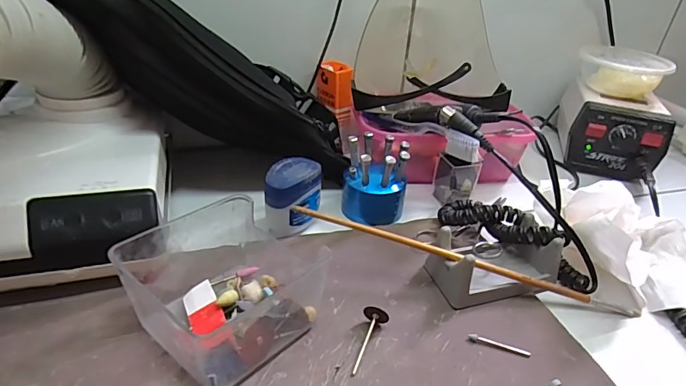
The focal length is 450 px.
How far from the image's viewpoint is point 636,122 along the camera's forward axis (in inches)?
18.85

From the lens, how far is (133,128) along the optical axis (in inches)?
15.26

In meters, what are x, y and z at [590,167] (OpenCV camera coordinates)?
(0.300, -0.031, 0.522)

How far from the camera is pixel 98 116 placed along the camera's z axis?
0.382 m

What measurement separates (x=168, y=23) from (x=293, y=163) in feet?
0.449

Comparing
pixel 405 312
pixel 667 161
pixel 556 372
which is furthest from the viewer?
pixel 667 161

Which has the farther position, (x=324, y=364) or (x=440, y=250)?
(x=440, y=250)

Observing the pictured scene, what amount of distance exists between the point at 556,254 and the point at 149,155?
32.6 cm

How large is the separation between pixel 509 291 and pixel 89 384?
0.284 m

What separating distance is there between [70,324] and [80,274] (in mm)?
32

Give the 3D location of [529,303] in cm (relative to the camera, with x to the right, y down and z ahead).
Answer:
(14.5, 8.6, 33.4)

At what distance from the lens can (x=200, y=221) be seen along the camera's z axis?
0.315 metres

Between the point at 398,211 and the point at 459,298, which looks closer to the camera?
the point at 459,298

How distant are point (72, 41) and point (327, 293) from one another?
251 millimetres

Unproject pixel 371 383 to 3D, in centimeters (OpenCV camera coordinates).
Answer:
(1.8, 11.7, 26.9)

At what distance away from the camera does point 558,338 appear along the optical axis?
1.001ft

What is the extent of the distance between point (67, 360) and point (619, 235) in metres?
0.362

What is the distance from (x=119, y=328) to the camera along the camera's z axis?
29.7 centimetres

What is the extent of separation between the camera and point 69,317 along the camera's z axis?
303mm

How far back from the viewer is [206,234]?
0.319 metres

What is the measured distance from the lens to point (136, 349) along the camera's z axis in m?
0.283

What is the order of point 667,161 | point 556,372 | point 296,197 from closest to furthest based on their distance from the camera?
point 556,372 < point 296,197 < point 667,161

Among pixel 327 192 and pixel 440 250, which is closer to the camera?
pixel 440 250
